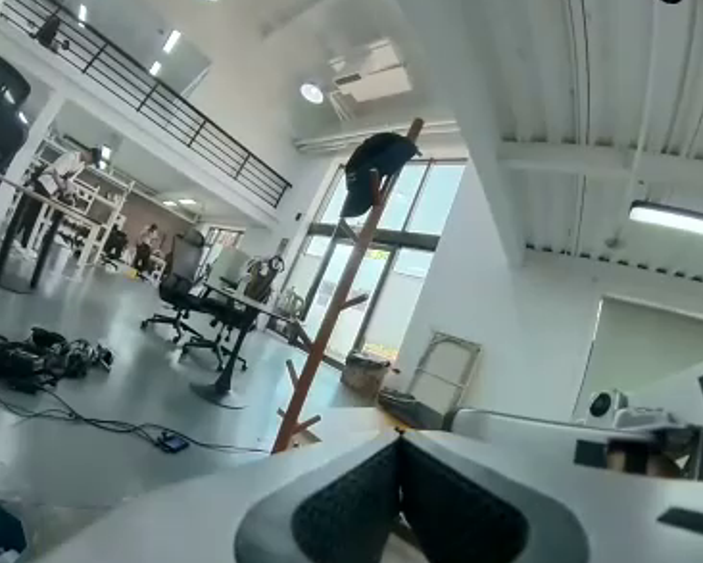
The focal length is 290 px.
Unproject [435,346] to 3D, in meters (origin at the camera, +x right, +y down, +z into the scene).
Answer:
(1.128, 0.901, 3.767)

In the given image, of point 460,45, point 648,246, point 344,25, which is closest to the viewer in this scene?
point 460,45

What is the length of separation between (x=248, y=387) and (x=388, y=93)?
552.4 centimetres

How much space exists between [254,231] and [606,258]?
7446mm

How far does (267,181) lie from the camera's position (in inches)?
271.45

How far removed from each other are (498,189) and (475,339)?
2024mm

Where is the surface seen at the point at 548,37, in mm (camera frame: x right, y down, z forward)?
(1029, -1380, 1085)

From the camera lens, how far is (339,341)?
203.93 inches

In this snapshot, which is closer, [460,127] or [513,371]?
[460,127]

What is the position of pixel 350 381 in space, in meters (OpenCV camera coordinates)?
(-0.035, 1.466, 4.124)

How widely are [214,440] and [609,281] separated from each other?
161.04 inches

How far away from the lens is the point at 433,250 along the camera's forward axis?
15.247 ft

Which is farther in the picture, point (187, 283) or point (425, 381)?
point (425, 381)

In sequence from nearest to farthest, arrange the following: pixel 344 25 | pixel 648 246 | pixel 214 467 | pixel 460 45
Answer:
1. pixel 214 467
2. pixel 460 45
3. pixel 648 246
4. pixel 344 25

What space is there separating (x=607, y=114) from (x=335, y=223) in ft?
17.417

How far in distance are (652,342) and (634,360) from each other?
0.985ft

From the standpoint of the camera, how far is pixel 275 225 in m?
7.030

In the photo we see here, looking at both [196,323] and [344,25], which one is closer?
[196,323]

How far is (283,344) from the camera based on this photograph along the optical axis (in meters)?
5.433

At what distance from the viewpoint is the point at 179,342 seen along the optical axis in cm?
279.7

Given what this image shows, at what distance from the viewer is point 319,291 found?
579.4 centimetres

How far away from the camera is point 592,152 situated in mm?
1527

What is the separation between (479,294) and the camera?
3659mm
